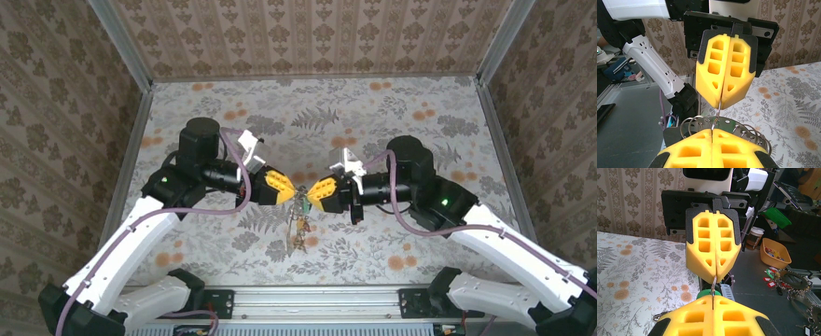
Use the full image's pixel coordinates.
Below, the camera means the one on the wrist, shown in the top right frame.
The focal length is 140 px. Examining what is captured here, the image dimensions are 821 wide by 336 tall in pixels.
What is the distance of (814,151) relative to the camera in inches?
14.39

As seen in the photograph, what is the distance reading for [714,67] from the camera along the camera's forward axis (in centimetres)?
11.7

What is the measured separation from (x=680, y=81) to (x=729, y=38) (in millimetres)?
330

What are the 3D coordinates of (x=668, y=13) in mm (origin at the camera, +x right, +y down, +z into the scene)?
(-75, -125, 242)

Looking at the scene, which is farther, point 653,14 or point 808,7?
point 808,7

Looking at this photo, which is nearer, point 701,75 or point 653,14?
point 701,75

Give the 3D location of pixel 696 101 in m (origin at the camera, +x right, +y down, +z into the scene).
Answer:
(-0.052, 0.070, 0.527)

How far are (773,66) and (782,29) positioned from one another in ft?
0.676

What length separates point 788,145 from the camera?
1.276ft

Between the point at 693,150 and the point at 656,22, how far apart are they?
0.672 m

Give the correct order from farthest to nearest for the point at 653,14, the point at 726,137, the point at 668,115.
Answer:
the point at 668,115 > the point at 653,14 > the point at 726,137

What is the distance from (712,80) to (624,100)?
2.398 feet

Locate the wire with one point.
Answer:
(718, 111)

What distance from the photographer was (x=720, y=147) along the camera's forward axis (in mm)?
69

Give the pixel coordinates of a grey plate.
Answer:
[737,125]

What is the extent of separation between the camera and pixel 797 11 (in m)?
0.602

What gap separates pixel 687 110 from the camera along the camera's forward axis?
442mm

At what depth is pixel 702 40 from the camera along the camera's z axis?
0.409 feet

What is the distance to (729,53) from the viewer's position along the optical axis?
0.391ft
